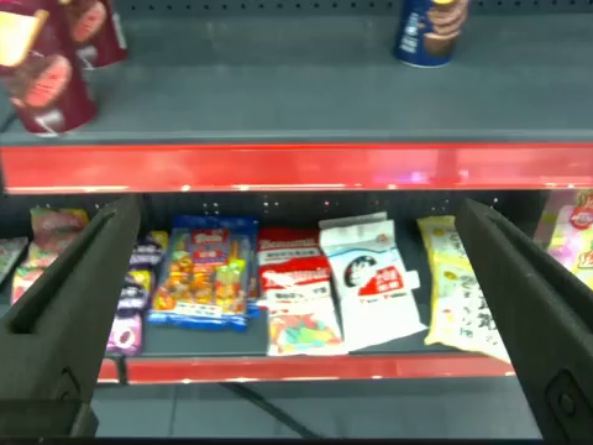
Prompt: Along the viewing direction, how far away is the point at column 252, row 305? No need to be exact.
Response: roughly 69 centimeters

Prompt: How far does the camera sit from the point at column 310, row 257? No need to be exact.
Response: roughly 73 centimeters

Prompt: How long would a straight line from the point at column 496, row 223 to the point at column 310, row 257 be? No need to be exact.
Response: roughly 61 centimeters

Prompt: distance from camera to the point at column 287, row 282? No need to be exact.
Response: roughly 69 centimeters

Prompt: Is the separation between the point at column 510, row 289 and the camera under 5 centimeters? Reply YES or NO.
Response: NO

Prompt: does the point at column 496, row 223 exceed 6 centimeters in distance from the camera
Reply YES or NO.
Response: YES

